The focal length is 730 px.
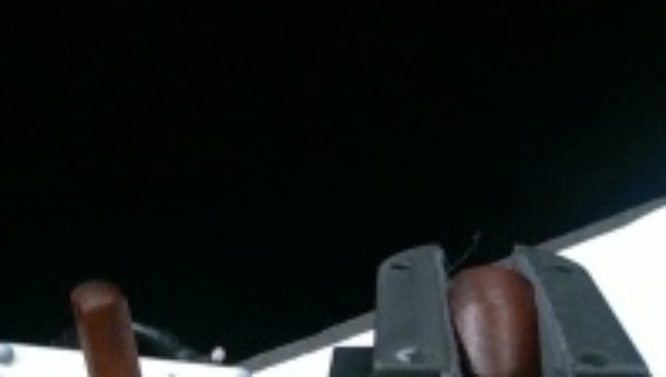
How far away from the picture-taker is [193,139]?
0.96m

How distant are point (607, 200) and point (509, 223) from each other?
191mm

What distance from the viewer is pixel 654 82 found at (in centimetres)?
115.0

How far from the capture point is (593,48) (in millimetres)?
1088

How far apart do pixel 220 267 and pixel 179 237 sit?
0.242 feet

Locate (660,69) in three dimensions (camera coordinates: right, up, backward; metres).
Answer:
(0.526, 0.191, -1.145)

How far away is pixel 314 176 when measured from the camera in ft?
3.37

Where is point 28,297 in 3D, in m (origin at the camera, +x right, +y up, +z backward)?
(-0.390, -0.144, -0.973)

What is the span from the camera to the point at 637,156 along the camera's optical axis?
3.940 feet

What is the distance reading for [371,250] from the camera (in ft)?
3.63

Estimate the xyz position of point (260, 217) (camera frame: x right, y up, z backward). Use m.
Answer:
(-0.097, -0.042, -1.027)

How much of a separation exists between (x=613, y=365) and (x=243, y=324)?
41.09 inches

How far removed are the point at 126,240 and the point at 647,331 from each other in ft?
2.39

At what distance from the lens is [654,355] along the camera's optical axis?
395 millimetres

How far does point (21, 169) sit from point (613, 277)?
2.347ft

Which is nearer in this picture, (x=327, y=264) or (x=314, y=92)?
(x=314, y=92)

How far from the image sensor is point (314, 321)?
44.23 inches

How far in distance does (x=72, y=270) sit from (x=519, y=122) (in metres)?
0.66

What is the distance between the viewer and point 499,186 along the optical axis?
1134 millimetres
